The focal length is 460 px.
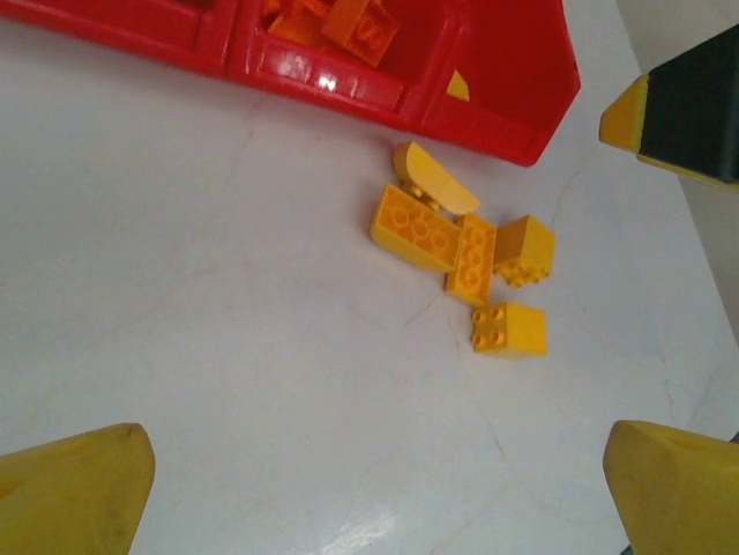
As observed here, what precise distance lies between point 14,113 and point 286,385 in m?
0.181

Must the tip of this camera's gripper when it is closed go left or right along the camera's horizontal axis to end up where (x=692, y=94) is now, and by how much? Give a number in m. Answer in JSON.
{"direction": "right", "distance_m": 0.132}

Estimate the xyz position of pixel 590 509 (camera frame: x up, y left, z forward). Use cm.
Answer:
(-17.8, -16.9, 34.5)

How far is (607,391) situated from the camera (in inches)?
15.35

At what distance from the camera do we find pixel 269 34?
23.2cm

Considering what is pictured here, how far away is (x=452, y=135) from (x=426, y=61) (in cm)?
5.6

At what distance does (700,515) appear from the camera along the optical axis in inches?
2.69

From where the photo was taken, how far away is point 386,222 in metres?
0.281

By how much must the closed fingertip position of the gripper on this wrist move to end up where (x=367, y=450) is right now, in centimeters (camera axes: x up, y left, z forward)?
(-6.4, 0.3, 16.5)

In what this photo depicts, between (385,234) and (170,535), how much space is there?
18.8 cm

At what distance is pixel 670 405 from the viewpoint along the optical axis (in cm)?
43.8

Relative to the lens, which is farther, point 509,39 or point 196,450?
point 509,39

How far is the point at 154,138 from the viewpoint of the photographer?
0.771ft

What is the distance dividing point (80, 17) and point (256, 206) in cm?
11.4

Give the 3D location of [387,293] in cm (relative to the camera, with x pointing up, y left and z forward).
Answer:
(-1.0, -1.1, 29.0)

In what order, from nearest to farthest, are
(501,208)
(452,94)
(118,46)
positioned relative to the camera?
(118,46) < (452,94) < (501,208)

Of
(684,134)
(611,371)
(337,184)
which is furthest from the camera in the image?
(611,371)

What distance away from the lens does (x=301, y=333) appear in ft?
0.832

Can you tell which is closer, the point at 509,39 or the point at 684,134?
the point at 684,134

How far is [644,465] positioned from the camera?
0.081 m

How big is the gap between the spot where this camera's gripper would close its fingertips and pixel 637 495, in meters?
0.050

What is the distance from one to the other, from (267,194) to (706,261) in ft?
1.835

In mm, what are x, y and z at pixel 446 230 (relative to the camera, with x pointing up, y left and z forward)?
(31, -51, 304)

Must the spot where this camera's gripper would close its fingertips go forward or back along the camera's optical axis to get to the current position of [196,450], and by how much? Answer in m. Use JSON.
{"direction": "forward", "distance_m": 0.118}

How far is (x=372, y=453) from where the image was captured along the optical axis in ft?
0.850

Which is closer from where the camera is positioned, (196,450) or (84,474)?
(84,474)

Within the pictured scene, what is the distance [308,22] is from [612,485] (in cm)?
28.3
